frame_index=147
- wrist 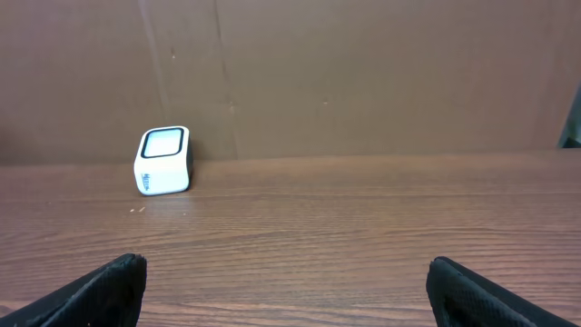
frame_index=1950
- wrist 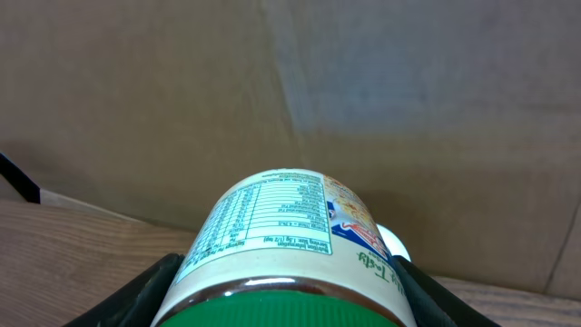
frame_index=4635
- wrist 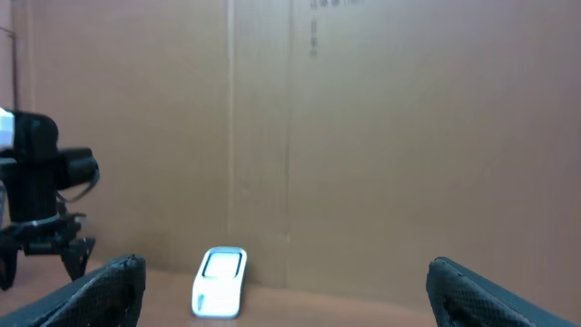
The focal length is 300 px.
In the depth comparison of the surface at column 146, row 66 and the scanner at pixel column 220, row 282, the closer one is the scanner at pixel column 220, row 282.
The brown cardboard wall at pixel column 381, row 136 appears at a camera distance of 58.8 centimeters.
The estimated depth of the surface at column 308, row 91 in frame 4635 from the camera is 61.9 centimeters.
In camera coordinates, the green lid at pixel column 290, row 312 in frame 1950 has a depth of 5.8 centimeters.
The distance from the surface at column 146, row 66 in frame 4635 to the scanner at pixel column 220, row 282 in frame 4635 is 53.6 centimeters.
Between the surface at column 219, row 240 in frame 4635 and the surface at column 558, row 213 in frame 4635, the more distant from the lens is the surface at column 219, row 240 in frame 4635.
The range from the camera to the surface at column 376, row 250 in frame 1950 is 8.0 centimeters.
